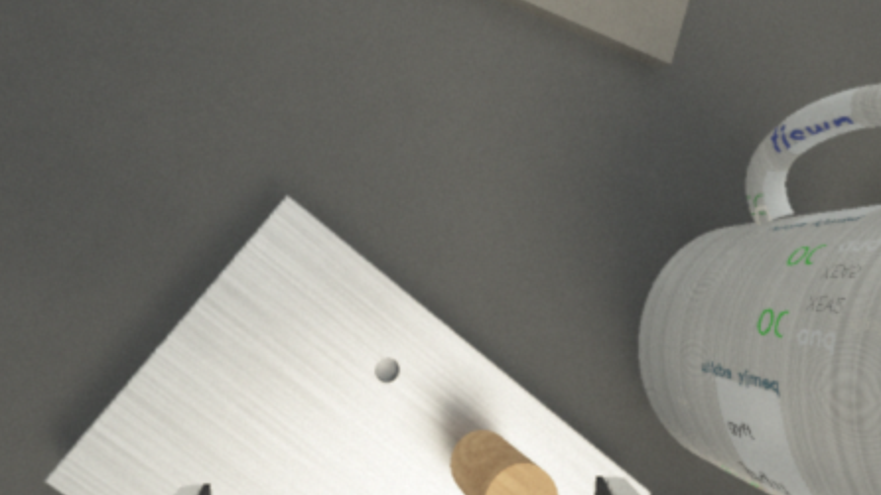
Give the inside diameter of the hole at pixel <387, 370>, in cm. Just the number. 0.7
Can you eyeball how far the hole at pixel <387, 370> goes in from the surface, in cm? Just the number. 0.6
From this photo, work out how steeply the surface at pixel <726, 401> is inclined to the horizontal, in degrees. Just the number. 88
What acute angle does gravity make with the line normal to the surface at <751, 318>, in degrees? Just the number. 88
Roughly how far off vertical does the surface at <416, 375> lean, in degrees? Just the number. 90
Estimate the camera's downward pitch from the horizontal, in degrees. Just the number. 75
